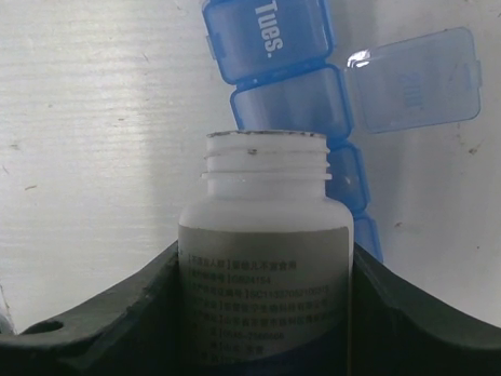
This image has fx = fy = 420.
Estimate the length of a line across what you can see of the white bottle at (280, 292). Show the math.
True size ≈ 4.4 cm
Edge pixels: (183, 292), (349, 292)
Size in pixels = 349 − 183 = 166 px
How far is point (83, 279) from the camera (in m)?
0.193
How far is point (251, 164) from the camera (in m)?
0.105
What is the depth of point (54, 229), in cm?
18.4
